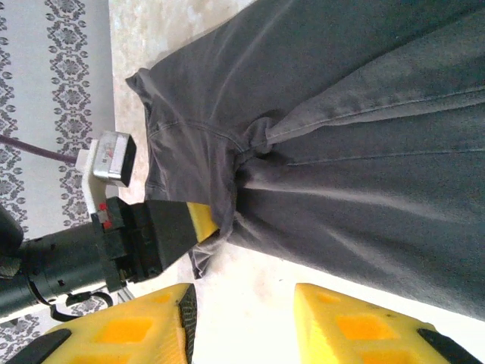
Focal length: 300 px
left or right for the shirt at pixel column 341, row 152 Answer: My answer: right.
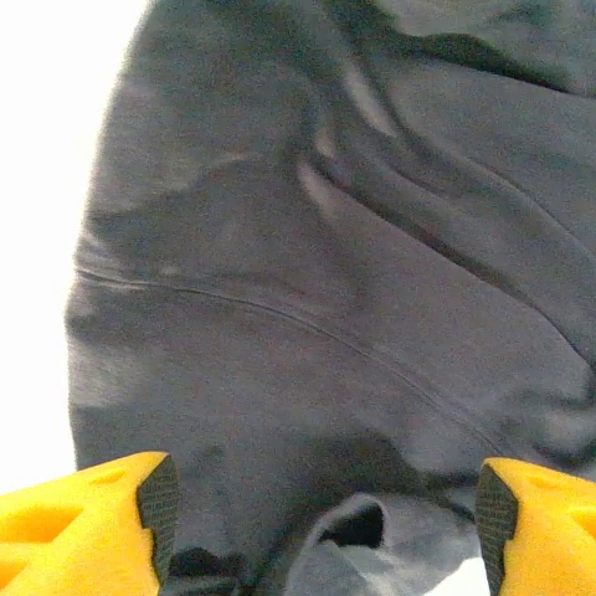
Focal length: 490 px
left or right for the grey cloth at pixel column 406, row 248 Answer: My answer: right.
